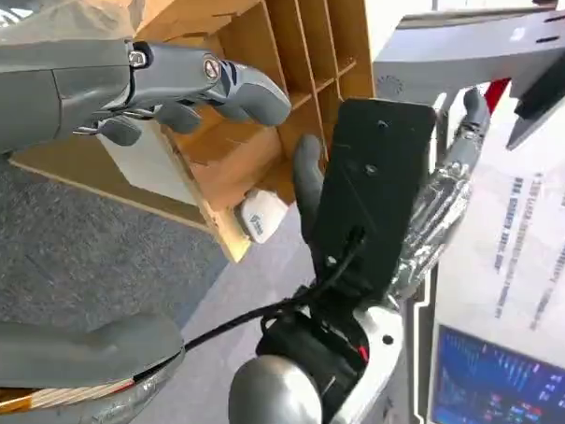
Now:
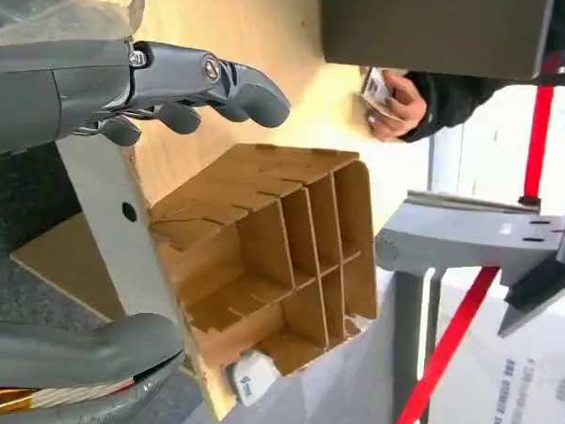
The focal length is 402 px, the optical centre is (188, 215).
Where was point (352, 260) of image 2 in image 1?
[348, 70]
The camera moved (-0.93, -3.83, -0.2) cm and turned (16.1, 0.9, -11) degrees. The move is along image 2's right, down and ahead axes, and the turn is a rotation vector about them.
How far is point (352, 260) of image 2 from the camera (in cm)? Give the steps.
Match in image 1: (348, 70)
Lens distortion: small
Corrected for the turn = (348, 70) rotated by (-16.1, -0.9, 11) degrees = (346, 219)
Parallax in y = 219 - 260 = -41 px
Pixels from centre = 219 - 215 = 4 px
Depth = (focal length · move down - pixels from centre · move ahead) / parallax = (402 · (-3.83) - 4 · (-0.2)) / (-41) = (-1539.66 - (-0.8)) / (-41) = -1538.86 / (-41) = 37.5 cm
